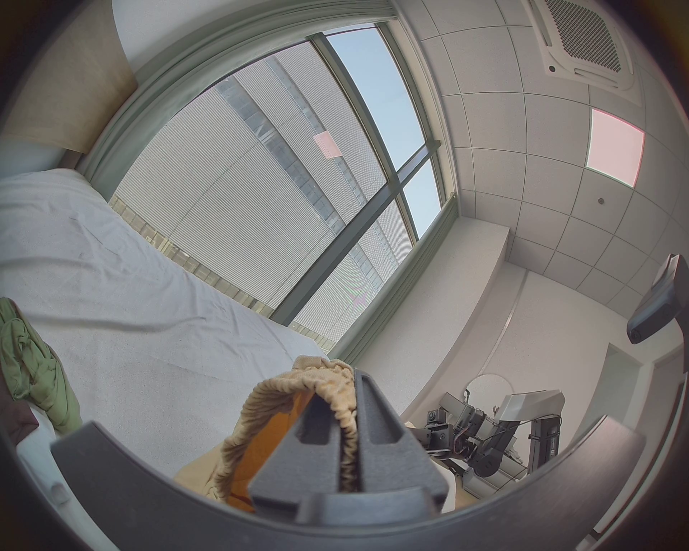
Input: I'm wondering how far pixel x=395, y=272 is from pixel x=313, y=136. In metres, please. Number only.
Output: 1.51
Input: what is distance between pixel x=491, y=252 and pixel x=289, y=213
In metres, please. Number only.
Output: 2.36
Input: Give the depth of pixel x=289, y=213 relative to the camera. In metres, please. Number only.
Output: 1.24
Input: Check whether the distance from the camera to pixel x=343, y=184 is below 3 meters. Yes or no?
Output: yes
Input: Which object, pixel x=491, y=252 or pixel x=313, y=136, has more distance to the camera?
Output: pixel x=491, y=252
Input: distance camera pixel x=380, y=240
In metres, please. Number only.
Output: 1.85
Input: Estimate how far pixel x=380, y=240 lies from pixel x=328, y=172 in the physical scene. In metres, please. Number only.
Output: 0.86
